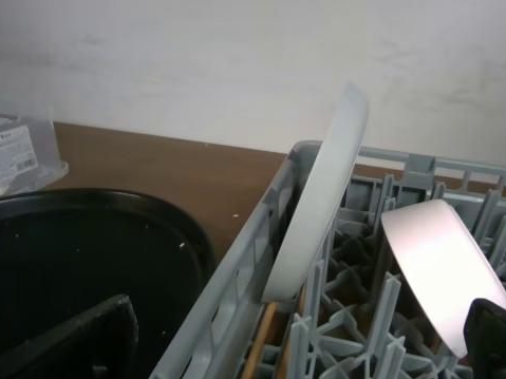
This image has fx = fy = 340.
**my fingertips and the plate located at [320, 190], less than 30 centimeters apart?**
yes

